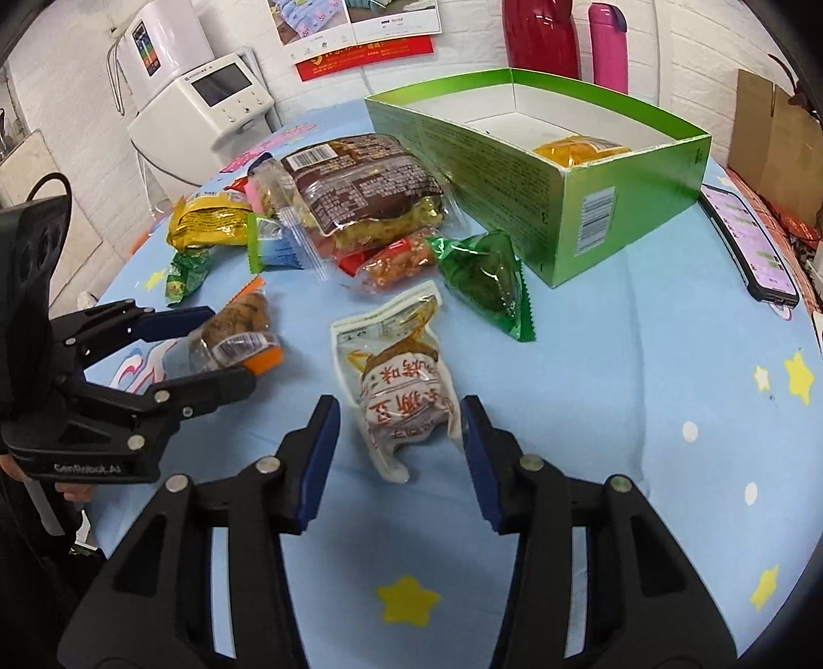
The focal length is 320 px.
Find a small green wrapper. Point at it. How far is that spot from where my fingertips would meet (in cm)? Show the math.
Where the fingertips would meet: pixel (400, 410), depth: about 12.9 cm
Small green wrapper: pixel (481, 268), depth: about 13.6 cm
Forward = object depth - fingertip depth = 13.6 - 12.9 = 0.7 cm
Right of the fingertips: about 3.6 cm
Down from the fingertips: about -6.1 cm
Total distance = sqrt(forward^2 + right^2 + down^2) = sqrt(0.7^2 + 3.6^2 + (-6.1)^2) = 7.1 cm
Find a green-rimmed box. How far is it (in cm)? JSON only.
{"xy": [507, 121], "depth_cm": 32.1}
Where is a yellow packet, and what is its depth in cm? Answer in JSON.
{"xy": [207, 219], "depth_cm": 23.6}
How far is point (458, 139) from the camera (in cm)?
16.3
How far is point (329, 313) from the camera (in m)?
0.183
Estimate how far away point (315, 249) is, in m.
0.167
